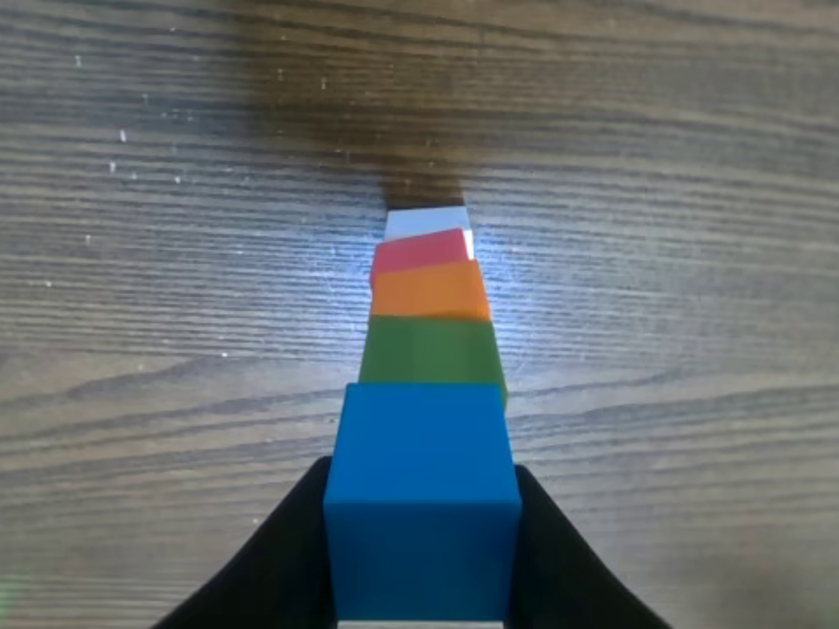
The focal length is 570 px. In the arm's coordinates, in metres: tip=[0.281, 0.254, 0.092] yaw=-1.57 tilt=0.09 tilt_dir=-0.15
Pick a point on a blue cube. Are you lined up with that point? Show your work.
Blue cube: pixel (423, 504)
Where the gripper would land: (420, 496)
Offset right in the image ~ 0.000 m
Offset up in the image ~ 0.014 m
Image right, in the arm's axes = (cos(yaw), sin(yaw)) = (cos(-1.57), sin(-1.57)) = (0.001, -1.000)
Image up, in the arm's axes = (-sin(yaw), cos(yaw)) = (1.000, 0.001)
Move = offset right * image right + offset up * image up = 0.000 * (0.001, -1.000) + 0.014 * (1.000, 0.001) = (0.014, 0.000) m
Goal = tip + move = (0.281, 0.254) + (0.014, 0.000) = (0.295, 0.254) m
Distance to move = sqrt(0.014**2 + 0.000**2) = 0.014 m
Lined up (within 0.02 m)? 0.014 < 0.02, so yes
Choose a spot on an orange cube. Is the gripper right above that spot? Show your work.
Orange cube: pixel (439, 290)
Where the gripper would land: (420, 496)
Offset right in the image ~ 0.004 m
Offset up in the image ~ 0.023 m
Image right, in the arm's axes = (cos(yaw), sin(yaw)) = (cos(-1.57), sin(-1.57)) = (0.001, -1.000)
Image up, in the arm's axes = (-sin(yaw), cos(yaw)) = (1.000, 0.001)
Move = offset right * image right + offset up * image up = 0.004 * (0.001, -1.000) + 0.023 * (1.000, 0.001) = (0.023, -0.004) m
Goal = tip + move = (0.281, 0.254) + (0.023, -0.004) = (0.304, 0.250) m
Distance to move = sqrt(0.023**2 + (-0.004)**2) = 0.023 m
Lined up (within 0.02 m)? 0.023 >= 0.02, so no
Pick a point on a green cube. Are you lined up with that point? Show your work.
Green cube: pixel (423, 350)
Where the gripper would land: (420, 496)
Offset right in the image ~ 0.000 m
Offset up in the image ~ 0.018 m
Image right, in the arm's axes = (cos(yaw), sin(yaw)) = (cos(-1.57), sin(-1.57)) = (0.001, -1.000)
Image up, in the arm's axes = (-sin(yaw), cos(yaw)) = (1.000, 0.001)
Move = offset right * image right + offset up * image up = 0.000 * (0.001, -1.000) + 0.018 * (1.000, 0.001) = (0.018, 0.000) m
Goal = tip + move = (0.281, 0.254) + (0.018, 0.000) = (0.299, 0.254) m
Distance to move = sqrt(0.018**2 + 0.000**2) = 0.018 m
Lined up (within 0.02 m)? 0.018 < 0.02, so yes
